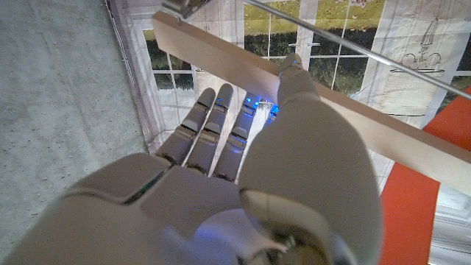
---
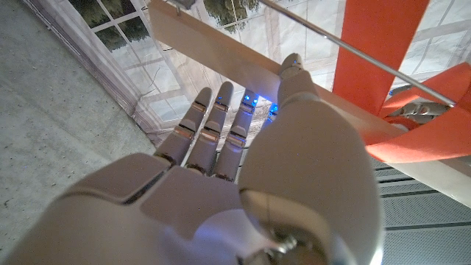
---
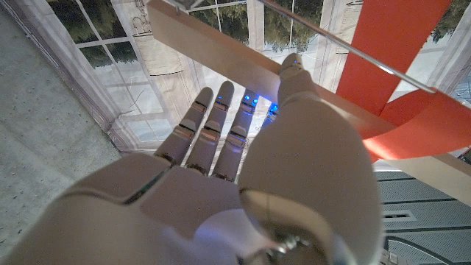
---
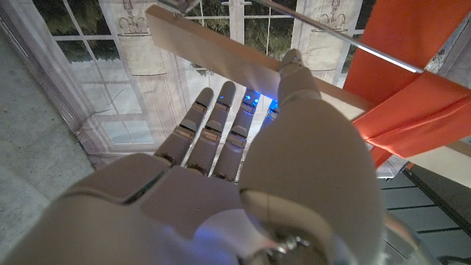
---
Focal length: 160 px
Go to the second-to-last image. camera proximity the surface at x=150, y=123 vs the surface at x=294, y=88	the surface at x=294, y=88
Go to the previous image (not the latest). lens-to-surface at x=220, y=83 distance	54.7 centimetres
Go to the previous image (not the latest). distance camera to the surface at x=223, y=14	42.7 centimetres
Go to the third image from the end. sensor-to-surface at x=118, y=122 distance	74.4 centimetres
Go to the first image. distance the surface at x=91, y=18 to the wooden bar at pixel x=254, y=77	74.0 centimetres
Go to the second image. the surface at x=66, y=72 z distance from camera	56.8 centimetres
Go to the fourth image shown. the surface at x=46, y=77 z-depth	53.2 centimetres
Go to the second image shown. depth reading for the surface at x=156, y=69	58.1 centimetres
